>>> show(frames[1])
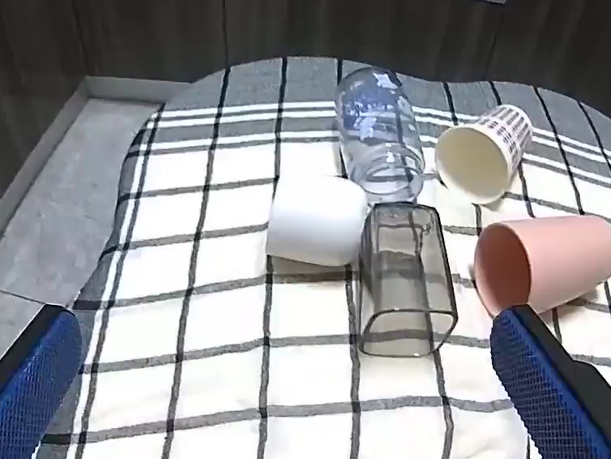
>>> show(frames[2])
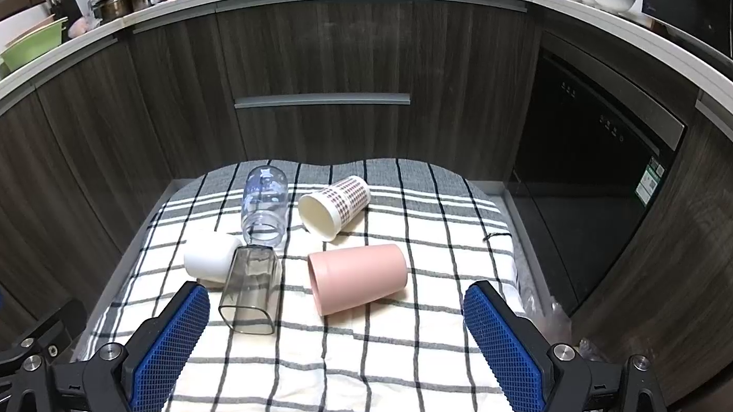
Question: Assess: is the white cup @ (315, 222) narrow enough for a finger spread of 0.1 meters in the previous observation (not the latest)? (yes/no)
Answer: Yes.

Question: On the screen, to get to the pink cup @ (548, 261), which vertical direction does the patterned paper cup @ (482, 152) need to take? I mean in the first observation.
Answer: Down.

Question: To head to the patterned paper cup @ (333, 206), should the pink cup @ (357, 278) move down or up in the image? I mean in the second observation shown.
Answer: Up.

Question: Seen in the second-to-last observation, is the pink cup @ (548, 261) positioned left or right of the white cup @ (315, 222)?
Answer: Right.

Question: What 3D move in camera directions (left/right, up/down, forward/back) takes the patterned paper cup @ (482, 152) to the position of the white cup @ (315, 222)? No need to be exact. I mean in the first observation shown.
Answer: 0.15 meters to the left / 0.05 meters down / 0.06 meters back.

